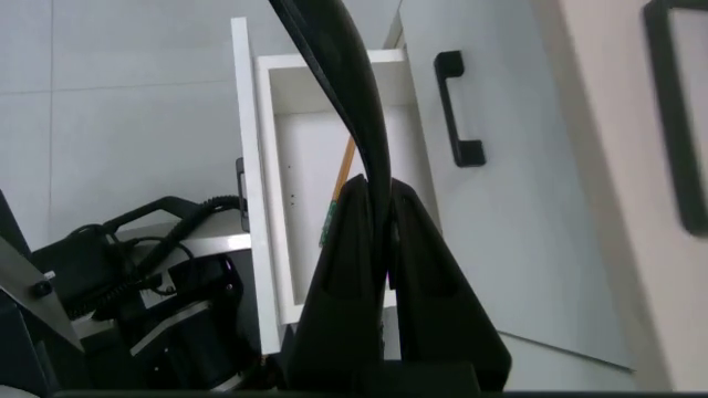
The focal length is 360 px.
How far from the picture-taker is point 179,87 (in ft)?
3.106

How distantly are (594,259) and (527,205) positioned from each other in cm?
6.1

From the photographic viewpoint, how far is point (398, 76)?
0.515 metres

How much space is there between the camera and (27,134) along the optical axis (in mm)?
931

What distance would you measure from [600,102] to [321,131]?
457 mm

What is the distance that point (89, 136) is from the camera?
0.929m

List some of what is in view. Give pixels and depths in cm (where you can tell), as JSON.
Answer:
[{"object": "black spoon", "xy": [344, 100]}, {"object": "open white drawer", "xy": [321, 189], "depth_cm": 57.0}]

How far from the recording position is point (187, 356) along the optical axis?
67.0 centimetres

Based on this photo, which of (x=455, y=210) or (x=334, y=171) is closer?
(x=455, y=210)

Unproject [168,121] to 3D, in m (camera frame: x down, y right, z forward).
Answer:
(-0.206, -0.474, 0.934)

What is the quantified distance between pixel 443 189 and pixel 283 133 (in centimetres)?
31.0

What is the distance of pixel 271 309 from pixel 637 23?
1.128 ft

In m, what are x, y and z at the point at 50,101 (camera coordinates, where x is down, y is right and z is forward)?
(-0.262, -0.794, 0.944)

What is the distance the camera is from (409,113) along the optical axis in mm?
602

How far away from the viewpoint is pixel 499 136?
265 mm

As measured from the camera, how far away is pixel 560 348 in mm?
226

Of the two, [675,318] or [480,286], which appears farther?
[480,286]

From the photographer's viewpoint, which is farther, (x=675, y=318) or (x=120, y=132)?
(x=120, y=132)
